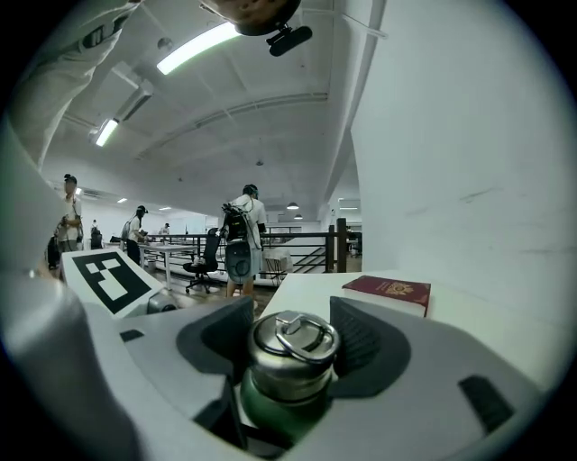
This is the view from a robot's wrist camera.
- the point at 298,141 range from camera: 329 cm
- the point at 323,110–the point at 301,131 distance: 80 cm
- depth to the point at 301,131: 293 cm
